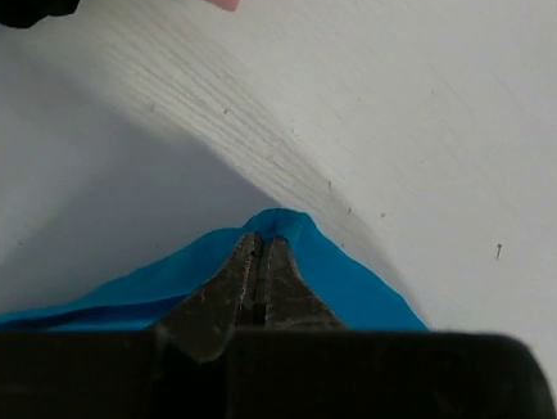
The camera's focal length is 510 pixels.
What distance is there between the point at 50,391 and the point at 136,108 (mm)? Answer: Around 183mm.
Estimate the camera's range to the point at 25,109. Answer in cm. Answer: About 19cm.
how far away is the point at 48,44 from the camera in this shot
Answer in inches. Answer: Looks like 7in.
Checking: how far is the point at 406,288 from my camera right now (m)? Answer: 0.28m from the camera.
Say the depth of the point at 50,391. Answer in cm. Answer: Roughly 3cm.
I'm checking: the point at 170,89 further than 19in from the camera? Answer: No
